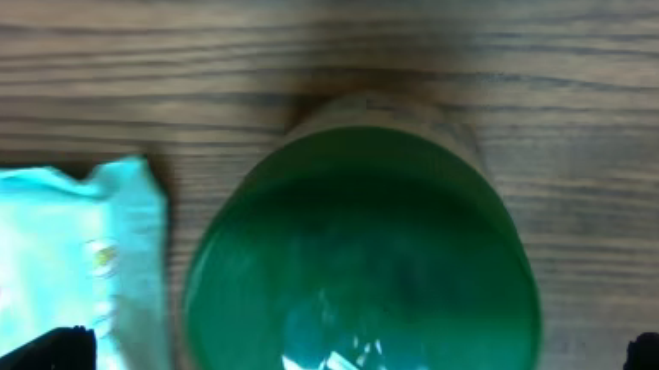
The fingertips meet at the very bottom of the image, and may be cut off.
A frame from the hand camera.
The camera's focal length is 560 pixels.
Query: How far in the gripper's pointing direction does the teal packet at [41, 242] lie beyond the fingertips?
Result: 7 cm
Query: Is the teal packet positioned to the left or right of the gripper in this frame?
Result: Left
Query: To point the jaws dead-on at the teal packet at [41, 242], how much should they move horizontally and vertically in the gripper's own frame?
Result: 10 cm to the left; 2 cm down
